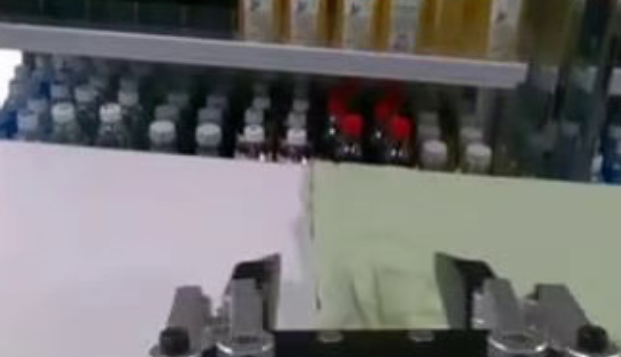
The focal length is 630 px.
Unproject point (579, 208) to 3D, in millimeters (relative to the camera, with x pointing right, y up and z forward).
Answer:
(171, -18, 400)

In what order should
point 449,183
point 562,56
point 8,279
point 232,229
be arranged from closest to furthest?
point 8,279 → point 232,229 → point 449,183 → point 562,56

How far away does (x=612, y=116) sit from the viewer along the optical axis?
115.0cm

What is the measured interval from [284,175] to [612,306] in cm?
20.4

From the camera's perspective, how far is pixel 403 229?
36.7 centimetres

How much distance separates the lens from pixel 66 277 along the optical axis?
1.025 feet

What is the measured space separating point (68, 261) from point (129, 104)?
741 mm

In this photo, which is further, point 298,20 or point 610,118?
point 610,118

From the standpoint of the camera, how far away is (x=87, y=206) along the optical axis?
14.46 inches

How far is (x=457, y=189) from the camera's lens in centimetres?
41.2

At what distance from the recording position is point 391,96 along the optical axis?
1.09 meters

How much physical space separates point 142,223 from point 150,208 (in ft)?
0.05

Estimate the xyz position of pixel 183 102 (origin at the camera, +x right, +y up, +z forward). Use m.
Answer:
(-0.219, 0.131, 1.087)

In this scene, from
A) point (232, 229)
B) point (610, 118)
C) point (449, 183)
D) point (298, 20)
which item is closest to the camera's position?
point (232, 229)

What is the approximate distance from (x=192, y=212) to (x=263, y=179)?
0.189 feet

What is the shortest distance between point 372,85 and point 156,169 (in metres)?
0.76

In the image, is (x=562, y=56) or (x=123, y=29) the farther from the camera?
(x=123, y=29)

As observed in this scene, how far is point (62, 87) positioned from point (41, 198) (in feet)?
2.59

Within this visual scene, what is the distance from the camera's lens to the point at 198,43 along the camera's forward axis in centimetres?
91.1

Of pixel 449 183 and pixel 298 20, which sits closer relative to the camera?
pixel 449 183

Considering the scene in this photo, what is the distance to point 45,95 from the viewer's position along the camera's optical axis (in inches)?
43.72

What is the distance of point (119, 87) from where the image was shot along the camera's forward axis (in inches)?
42.52

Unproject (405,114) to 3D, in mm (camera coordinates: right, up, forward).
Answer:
(169, 115, 1118)
